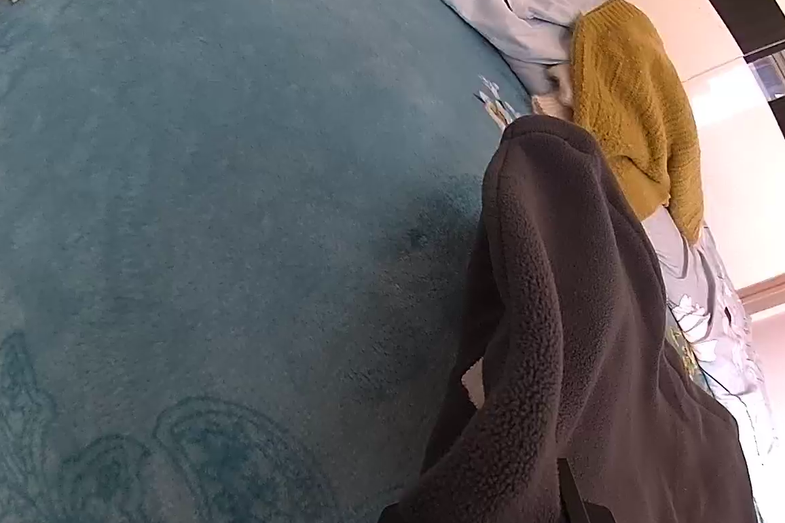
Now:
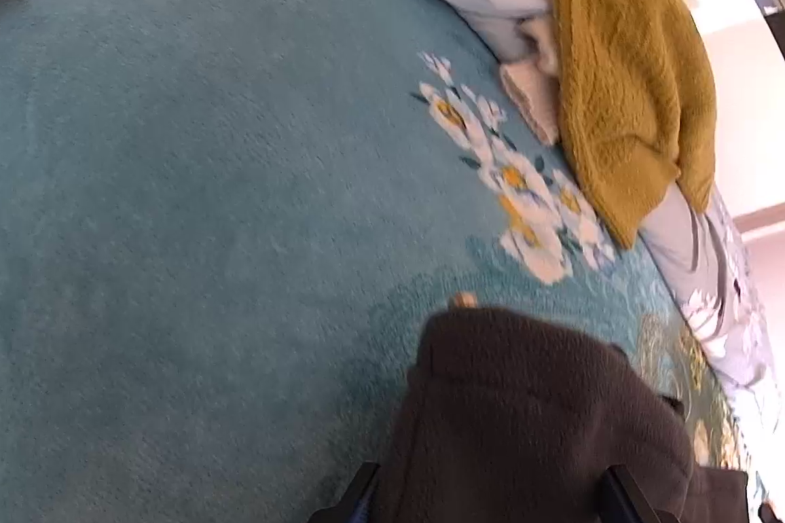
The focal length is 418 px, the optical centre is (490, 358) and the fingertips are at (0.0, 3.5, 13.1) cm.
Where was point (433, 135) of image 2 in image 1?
[487, 121]
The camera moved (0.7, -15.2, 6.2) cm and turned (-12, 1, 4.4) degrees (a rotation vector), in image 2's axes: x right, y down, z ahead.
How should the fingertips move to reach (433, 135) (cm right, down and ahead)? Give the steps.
In image 1: (487, 121)
Lens distortion: too large to triangulate
Depth by eye ≈ 23.5 cm
Right of the camera ≈ -3.6 cm
Down from the camera ≈ -14.0 cm
From the fingertips = (right, down, depth) - fingertips = (-3.6, -14.0, 23.5) - (0.0, 3.5, 13.1) = (-3.6, -17.5, 10.4) cm
Between the fingers? no
